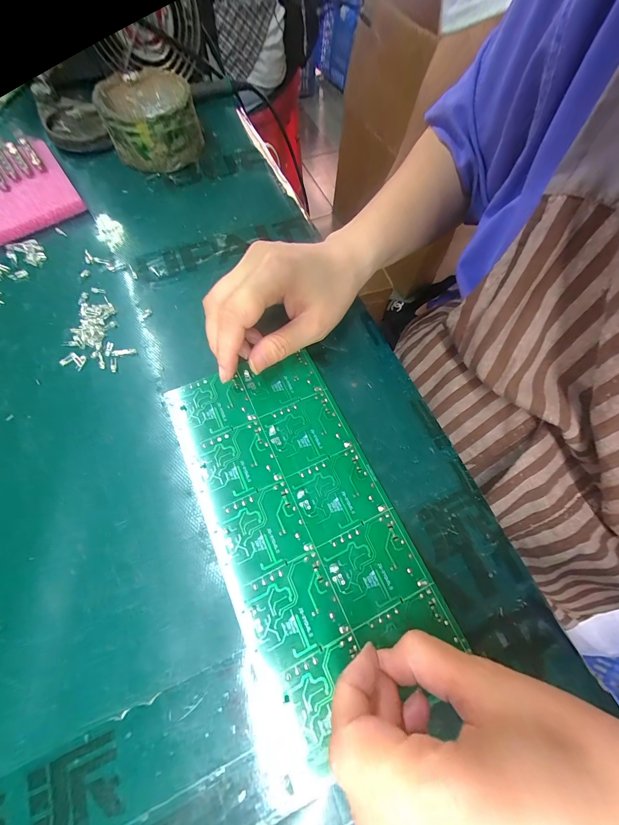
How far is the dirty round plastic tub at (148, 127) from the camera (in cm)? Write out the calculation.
Endpoints: (131, 72), (177, 171)
True size ≈ 11.4 cm
Size in pixels = √((177 − 131)² + (171 − 72)²) = 109 px
Focal length ≈ 300 px
Depth = focal length × true size / size in pixels = 300 × 11.4 / 109 = 31.4 cm
